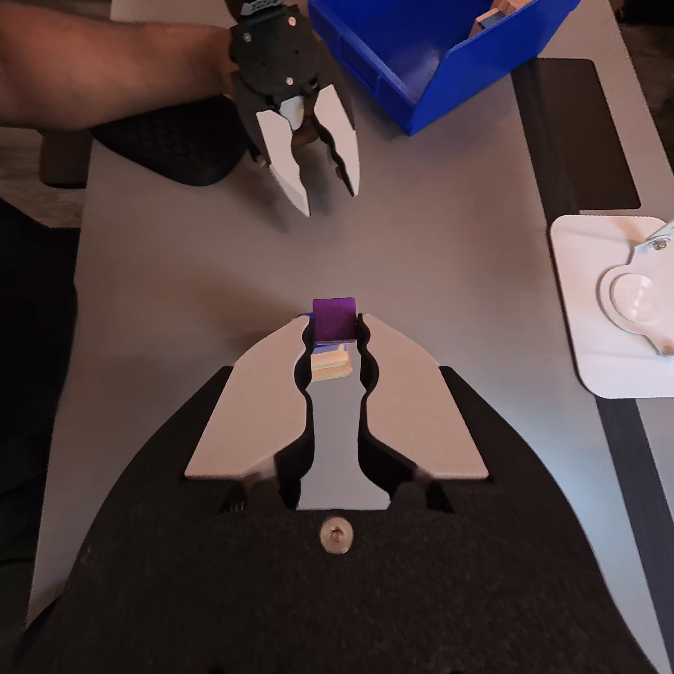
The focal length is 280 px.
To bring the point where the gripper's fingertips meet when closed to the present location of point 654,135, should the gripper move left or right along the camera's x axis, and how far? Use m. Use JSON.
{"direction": "right", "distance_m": 0.450}

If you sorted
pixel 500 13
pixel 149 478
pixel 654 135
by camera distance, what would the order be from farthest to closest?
1. pixel 654 135
2. pixel 500 13
3. pixel 149 478

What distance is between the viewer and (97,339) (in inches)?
11.56

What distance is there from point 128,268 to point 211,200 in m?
0.120

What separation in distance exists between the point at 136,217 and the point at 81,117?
4.78 inches

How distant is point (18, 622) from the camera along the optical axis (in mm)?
274

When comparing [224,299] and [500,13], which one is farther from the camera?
[500,13]

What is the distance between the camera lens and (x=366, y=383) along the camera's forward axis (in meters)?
0.105

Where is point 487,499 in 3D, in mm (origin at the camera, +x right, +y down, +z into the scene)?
(31, 34, 58)

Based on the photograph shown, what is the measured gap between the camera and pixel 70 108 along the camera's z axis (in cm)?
30.6

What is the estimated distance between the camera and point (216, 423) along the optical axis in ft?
0.244

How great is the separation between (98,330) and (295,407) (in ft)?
1.059

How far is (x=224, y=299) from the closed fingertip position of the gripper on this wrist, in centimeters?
21.1

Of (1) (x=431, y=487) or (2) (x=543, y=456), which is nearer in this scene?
(1) (x=431, y=487)

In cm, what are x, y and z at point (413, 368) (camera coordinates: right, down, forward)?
(2.5, 1.1, 9.4)

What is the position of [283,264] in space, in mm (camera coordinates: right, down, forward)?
(-62, -83, 325)

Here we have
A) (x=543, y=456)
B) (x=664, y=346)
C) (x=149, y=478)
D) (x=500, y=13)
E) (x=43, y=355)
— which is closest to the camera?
(x=149, y=478)

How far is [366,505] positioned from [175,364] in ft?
0.788

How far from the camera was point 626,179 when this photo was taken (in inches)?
14.97

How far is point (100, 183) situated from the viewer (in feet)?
1.090

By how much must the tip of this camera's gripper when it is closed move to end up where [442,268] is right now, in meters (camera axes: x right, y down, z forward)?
(0.126, -0.074, 0.192)

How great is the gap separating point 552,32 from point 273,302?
525 mm

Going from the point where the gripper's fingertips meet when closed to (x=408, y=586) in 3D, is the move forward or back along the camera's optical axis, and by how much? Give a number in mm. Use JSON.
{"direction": "back", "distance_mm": 101}

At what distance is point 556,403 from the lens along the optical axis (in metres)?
0.309

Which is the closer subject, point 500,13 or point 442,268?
point 442,268

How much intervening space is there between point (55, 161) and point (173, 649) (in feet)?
1.891

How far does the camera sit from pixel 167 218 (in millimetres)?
328
